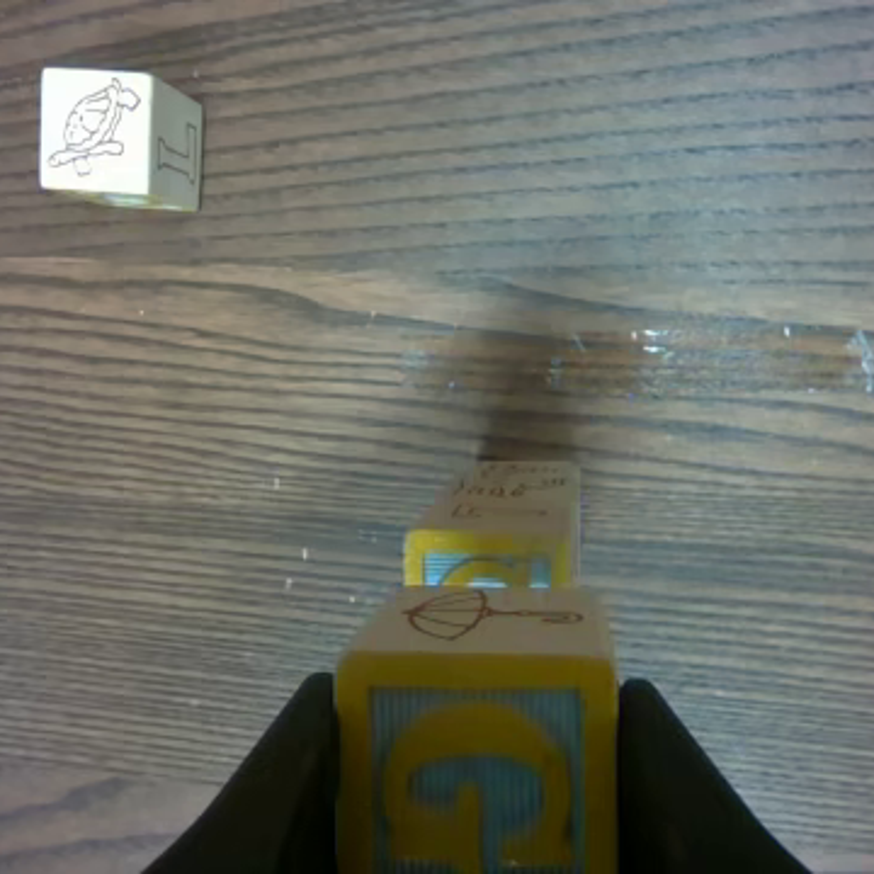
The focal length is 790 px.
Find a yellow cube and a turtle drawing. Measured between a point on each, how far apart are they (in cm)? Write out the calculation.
Yellow cube: pixel (477, 693), depth ≈ 8.3 cm
Turtle drawing: pixel (93, 117), depth ≈ 20.0 cm
Difference across the image ≈ 14.9 cm
Depth difference = 20.0 - 8.3 = 11.7 cm
Straight-line distance = sqrt(difference across the image^2 + depth difference^2) = sqrt(14.9^2 + 11.7^2) = 18.9 cm
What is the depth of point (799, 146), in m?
0.211
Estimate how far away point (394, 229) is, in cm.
22.5
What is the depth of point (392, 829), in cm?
8.3
